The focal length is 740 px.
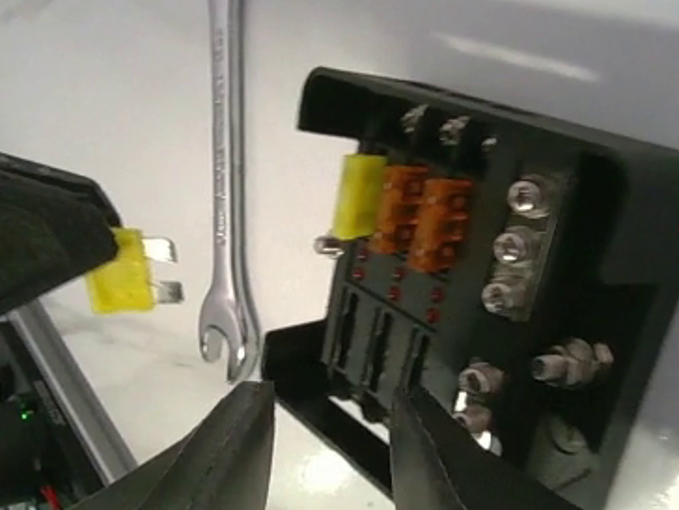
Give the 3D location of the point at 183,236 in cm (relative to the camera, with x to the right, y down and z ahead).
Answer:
(-6.2, -0.7, 29.6)

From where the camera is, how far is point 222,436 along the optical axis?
10.7 centimetres

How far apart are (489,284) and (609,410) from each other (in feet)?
0.109

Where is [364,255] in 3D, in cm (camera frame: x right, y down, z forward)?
(0.6, 0.0, 17.4)

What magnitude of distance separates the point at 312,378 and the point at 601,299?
0.278 ft

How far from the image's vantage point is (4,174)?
136 millimetres

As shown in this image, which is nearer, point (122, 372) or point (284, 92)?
point (284, 92)

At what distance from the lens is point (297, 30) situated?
0.231 m

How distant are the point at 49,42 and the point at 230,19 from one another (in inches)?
7.63

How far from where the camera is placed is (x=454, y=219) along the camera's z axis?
150 millimetres

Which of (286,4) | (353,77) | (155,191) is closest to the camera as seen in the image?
(353,77)

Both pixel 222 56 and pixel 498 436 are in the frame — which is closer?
pixel 498 436

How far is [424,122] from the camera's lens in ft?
0.532

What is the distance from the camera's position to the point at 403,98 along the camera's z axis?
0.154 metres

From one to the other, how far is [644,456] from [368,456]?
0.205ft

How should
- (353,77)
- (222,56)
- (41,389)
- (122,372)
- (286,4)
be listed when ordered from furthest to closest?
(41,389) → (122,372) → (222,56) → (286,4) → (353,77)

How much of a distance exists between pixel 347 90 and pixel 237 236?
10.2 cm

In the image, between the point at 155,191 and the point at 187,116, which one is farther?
the point at 155,191

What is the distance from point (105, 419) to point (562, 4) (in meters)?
0.310

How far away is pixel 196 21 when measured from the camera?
27.8 centimetres

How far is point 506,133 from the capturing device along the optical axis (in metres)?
0.140

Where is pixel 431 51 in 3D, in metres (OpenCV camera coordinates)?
(0.023, -0.051, 0.187)

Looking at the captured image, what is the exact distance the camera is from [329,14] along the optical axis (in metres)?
0.219
